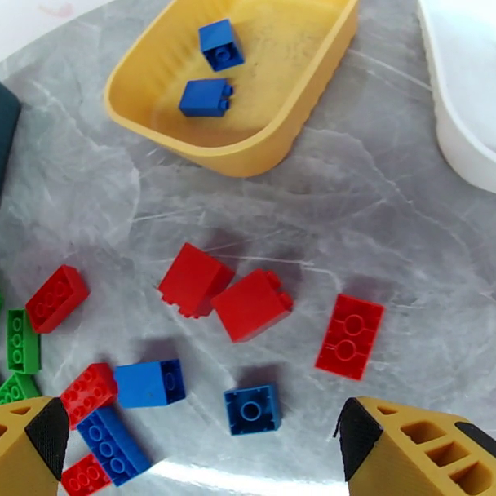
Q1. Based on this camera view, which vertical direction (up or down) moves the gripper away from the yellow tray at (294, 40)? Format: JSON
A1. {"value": "down"}

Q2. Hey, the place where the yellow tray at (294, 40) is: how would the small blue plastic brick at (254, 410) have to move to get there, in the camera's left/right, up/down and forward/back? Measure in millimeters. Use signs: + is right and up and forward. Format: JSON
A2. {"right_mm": 54, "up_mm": 301, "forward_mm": 62}

